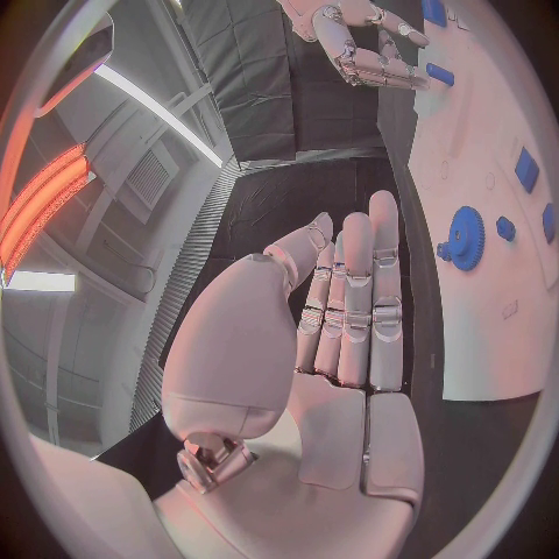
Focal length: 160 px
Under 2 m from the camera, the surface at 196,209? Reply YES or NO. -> YES.
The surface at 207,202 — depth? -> 142.4 cm.
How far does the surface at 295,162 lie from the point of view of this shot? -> 116.1 cm.
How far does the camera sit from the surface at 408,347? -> 49.8 cm.
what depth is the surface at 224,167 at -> 162.5 cm.
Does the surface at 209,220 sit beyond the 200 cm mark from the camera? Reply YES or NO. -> NO.
